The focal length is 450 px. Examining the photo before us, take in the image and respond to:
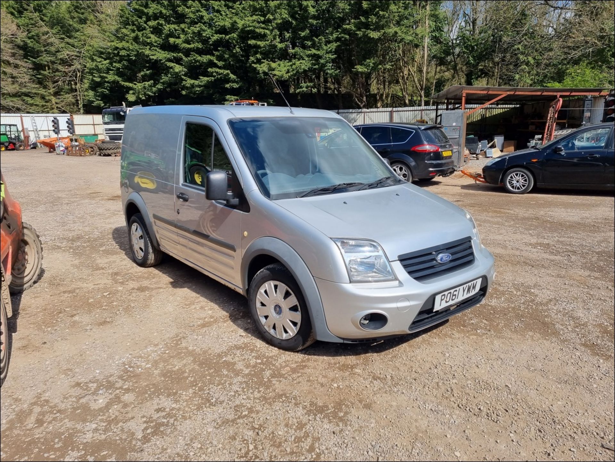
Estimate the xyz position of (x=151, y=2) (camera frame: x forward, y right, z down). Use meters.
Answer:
(31.89, -11.21, -16.38)

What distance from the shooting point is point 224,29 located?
28.1 m

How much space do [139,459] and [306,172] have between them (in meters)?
2.43

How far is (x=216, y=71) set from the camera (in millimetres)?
27984

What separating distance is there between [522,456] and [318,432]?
110 centimetres

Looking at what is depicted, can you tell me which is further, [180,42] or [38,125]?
[38,125]

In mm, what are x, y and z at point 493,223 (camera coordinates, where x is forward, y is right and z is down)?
(7473, 3125, -129)

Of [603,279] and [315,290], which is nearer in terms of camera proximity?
[315,290]

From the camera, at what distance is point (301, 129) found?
4.14 meters

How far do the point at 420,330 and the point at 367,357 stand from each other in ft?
1.48

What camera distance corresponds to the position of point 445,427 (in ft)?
8.54

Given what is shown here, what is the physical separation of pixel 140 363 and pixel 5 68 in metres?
45.5

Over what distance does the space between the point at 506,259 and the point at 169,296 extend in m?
4.03

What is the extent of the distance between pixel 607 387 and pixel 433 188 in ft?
31.5

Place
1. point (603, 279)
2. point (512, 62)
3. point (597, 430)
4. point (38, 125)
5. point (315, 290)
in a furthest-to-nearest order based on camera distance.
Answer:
point (38, 125), point (512, 62), point (603, 279), point (315, 290), point (597, 430)

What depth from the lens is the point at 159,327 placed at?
13.1 ft

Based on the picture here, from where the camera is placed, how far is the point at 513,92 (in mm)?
17422

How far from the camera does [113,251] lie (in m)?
6.42

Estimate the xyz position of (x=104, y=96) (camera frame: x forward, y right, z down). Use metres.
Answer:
(37.75, -17.20, -11.43)

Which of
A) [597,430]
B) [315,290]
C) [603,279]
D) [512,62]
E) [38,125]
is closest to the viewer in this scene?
[597,430]

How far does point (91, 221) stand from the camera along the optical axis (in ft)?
27.7

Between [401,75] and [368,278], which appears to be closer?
[368,278]

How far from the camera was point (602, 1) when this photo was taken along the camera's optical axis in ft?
66.5
